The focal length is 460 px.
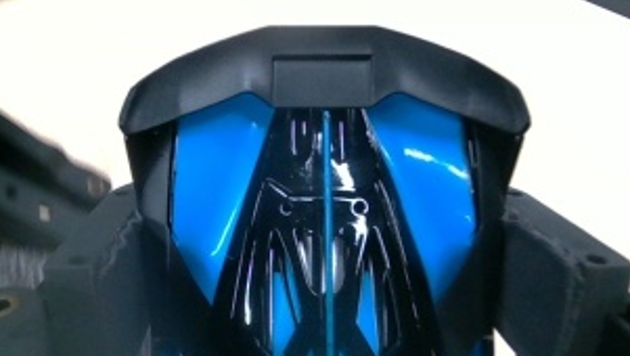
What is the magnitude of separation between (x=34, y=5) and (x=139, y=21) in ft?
0.37

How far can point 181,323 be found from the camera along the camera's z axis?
0.08m

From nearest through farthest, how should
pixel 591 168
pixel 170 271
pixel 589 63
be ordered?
pixel 170 271 < pixel 591 168 < pixel 589 63

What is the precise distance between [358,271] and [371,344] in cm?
1.2

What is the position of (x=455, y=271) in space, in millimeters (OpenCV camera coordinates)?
(24, 16, 80)

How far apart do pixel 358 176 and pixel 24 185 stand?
97 mm

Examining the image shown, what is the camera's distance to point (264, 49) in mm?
78

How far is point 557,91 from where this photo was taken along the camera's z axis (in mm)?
309

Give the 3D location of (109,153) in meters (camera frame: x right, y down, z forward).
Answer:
(-0.138, -0.016, 0.294)

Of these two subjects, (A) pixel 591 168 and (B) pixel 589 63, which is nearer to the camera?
(A) pixel 591 168

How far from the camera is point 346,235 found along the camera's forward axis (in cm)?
8.0

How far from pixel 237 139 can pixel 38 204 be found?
0.251ft

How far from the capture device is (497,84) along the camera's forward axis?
0.267 ft

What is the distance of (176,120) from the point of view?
3.06 inches

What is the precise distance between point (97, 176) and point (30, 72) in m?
0.28

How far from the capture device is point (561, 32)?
340 mm

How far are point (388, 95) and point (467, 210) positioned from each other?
0.079 feet

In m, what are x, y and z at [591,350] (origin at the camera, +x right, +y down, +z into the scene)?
(0.040, 0.025, 0.070)

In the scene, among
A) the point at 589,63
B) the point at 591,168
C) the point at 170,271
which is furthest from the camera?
the point at 589,63

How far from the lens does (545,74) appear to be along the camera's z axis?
0.32 metres

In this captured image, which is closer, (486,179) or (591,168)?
(486,179)

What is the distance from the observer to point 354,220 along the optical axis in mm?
80

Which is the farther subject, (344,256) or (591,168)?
(591,168)
